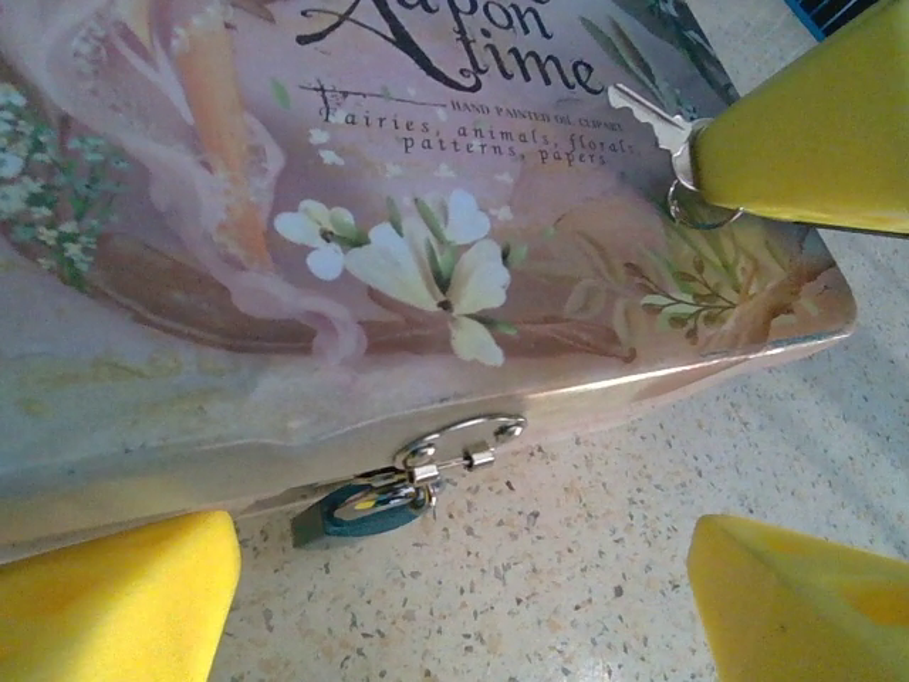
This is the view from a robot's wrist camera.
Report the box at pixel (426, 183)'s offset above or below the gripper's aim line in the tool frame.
Shift 2.1 in up.
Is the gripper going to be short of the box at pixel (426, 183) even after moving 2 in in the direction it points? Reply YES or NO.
NO
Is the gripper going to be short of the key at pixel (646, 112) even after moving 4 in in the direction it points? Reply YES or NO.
NO
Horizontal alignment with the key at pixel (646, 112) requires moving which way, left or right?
Going by the photo, right.
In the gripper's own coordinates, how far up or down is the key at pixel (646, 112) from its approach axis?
It's 2.4 in up in the gripper's frame.
